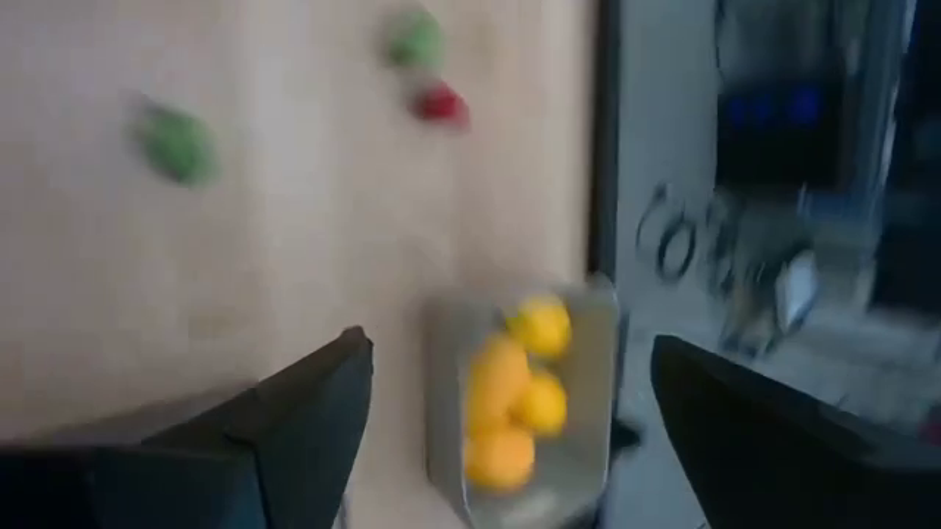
If a tag for the gripper must sit beside it facing away from the yellow lemon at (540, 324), should it go on the gripper's right or left side?
left
After a horizontal flip of this photo, the gripper would be on which side of the yellow lemon: right or left?
right
